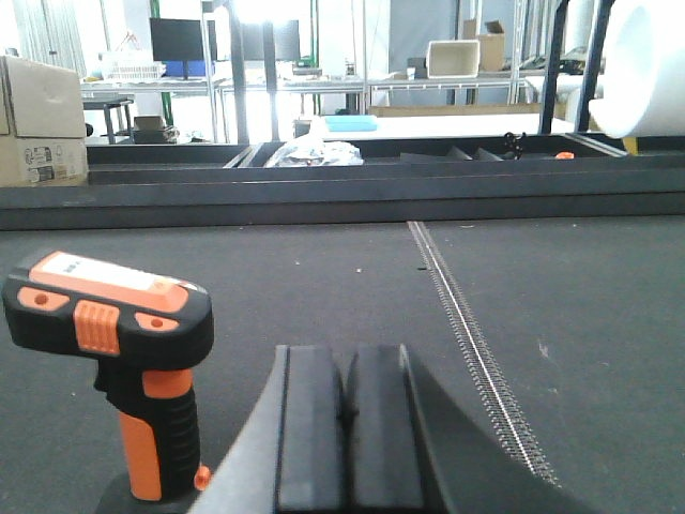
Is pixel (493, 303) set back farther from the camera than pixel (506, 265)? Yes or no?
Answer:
no
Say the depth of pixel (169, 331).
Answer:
roughly 28.8 centimeters
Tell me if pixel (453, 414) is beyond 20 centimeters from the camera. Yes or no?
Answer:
no
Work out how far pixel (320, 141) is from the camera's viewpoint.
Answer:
roughly 171.1 centimeters
